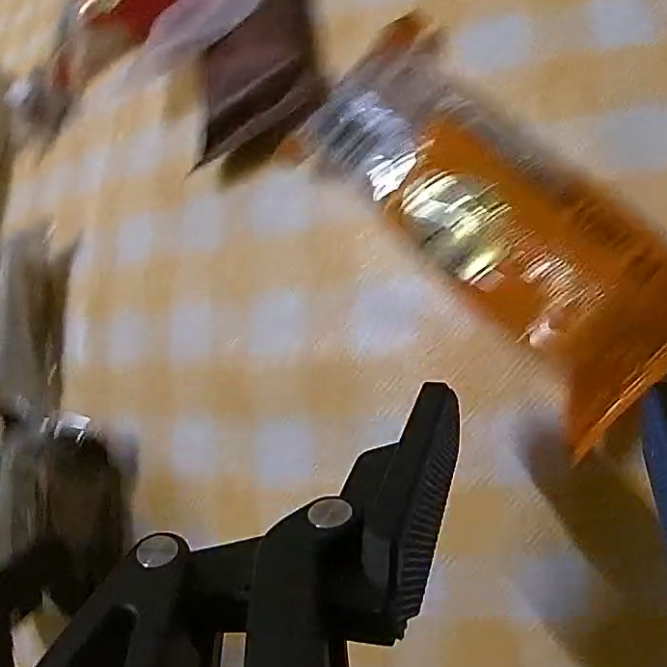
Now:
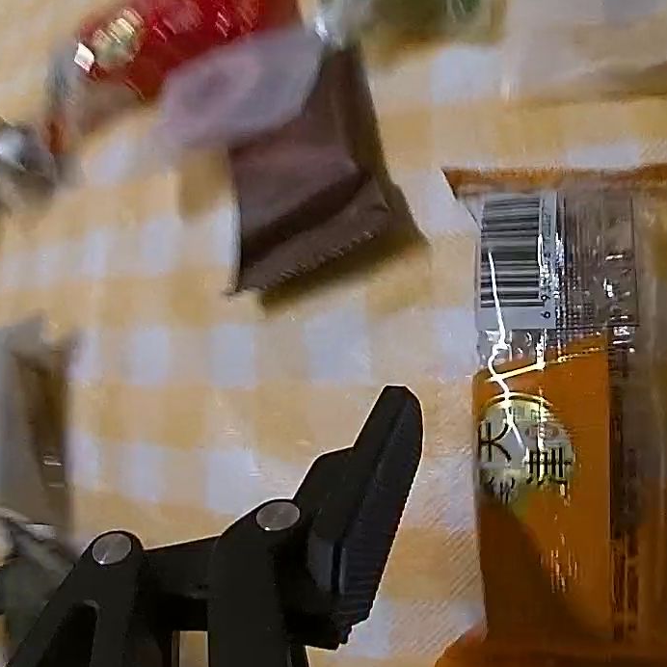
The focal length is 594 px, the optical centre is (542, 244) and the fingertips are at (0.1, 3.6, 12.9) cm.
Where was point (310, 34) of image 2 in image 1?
out of view
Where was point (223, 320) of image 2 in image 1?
[191, 198]
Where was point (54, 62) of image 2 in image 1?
[60, 22]
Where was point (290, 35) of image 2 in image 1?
out of view
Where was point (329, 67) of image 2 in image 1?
out of view
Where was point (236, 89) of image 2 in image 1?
[207, 12]
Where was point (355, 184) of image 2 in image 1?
[297, 69]
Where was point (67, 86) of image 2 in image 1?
[72, 35]
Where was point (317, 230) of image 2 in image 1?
[267, 111]
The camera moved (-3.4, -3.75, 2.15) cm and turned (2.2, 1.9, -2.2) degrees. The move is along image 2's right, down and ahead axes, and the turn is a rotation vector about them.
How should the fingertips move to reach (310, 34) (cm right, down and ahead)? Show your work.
Match in image 1: out of view, so can't triangulate
Depth ≈ 17.1 cm
Right of the camera ≈ -7.4 cm
Down from the camera ≈ -6.7 cm
Offset = (right, down, depth) - fingertips = (-7.4, -6.7, 17.1) - (0.1, 3.6, 12.9) = (-7.5, -10.3, 4.2) cm
Between the fingers? no
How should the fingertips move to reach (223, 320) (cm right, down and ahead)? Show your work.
Match in image 1: (191, 198)
Lens distortion: too large to triangulate
Depth ≈ 16.3 cm
Right of the camera ≈ -9.8 cm
Down from the camera ≈ 2.3 cm
Offset = (right, down, depth) - fingertips = (-9.8, 2.3, 16.3) - (0.1, 3.6, 12.9) = (-9.9, -1.3, 3.4) cm
Between the fingers? no
